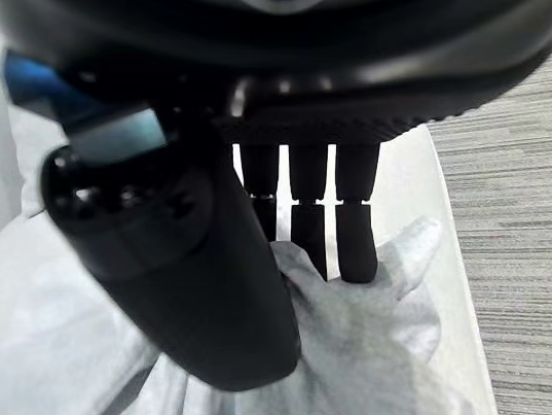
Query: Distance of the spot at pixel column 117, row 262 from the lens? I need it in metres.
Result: roughly 0.058 m
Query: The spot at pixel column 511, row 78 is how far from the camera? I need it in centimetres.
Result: roughly 6.0 cm
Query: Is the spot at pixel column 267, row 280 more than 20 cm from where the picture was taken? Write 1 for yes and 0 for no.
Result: 0
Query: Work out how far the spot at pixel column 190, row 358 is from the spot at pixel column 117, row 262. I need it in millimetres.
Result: roughly 33 mm
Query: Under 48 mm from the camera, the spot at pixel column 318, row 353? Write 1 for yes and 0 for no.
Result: 0
